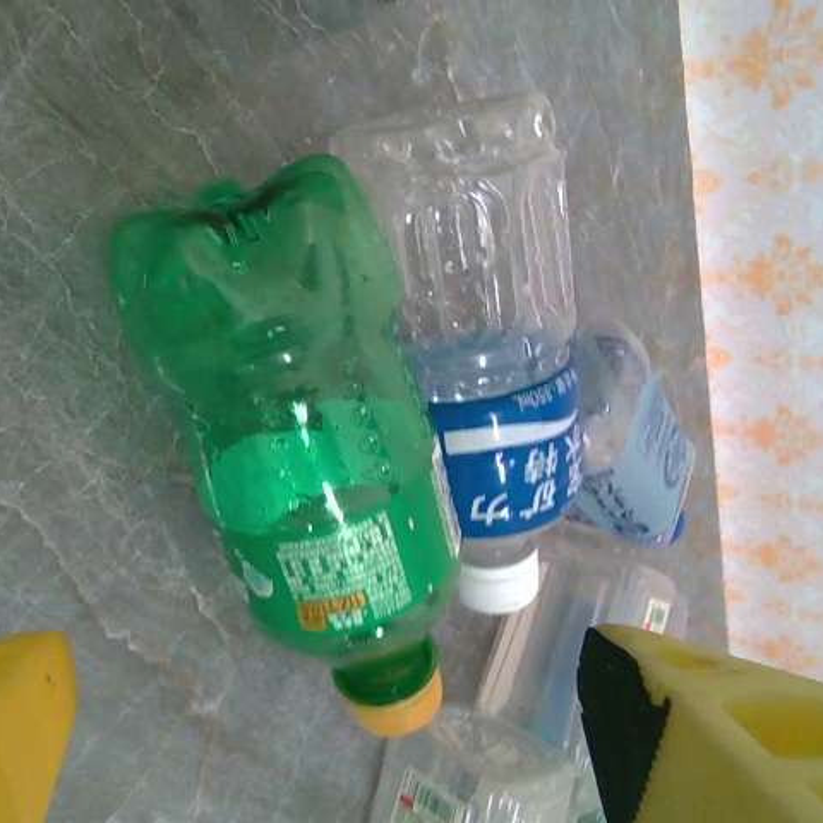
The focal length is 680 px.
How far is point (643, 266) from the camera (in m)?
0.376
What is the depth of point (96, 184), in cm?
15.3
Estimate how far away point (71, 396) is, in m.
0.155
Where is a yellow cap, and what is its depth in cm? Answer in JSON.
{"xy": [402, 710], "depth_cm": 19.1}
